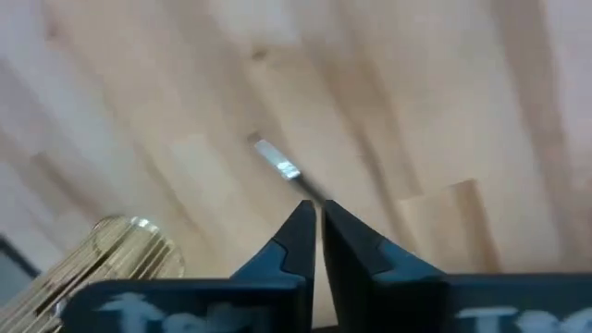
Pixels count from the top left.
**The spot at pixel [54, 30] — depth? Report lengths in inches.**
6.6

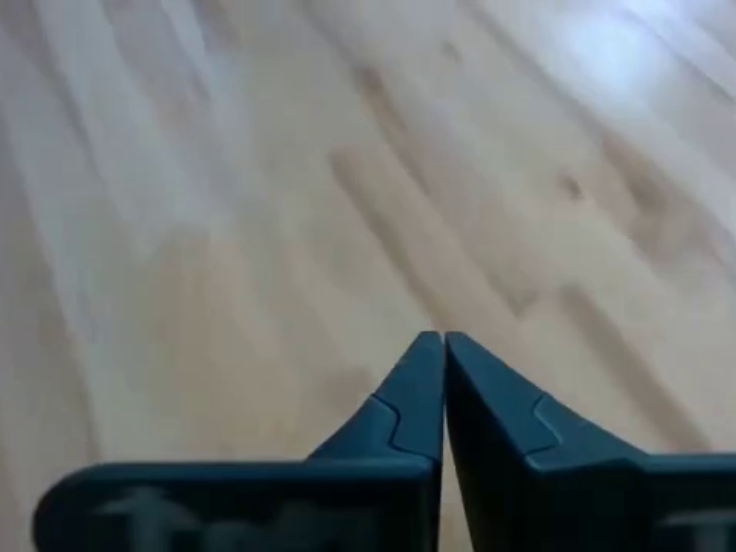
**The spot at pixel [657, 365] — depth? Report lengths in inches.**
10.3

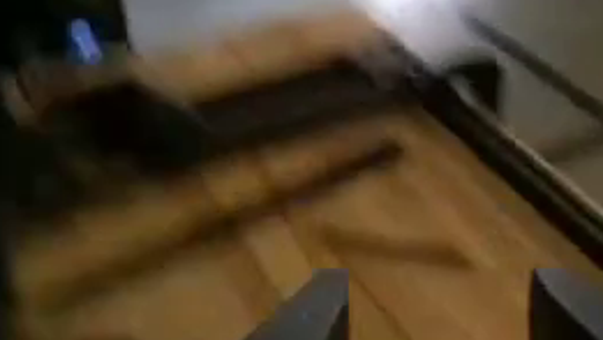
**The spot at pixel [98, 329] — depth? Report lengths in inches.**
17.5

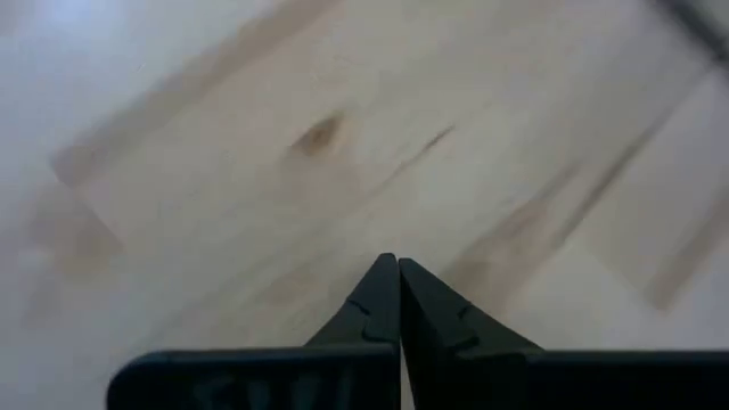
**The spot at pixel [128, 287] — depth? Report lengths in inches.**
4.2

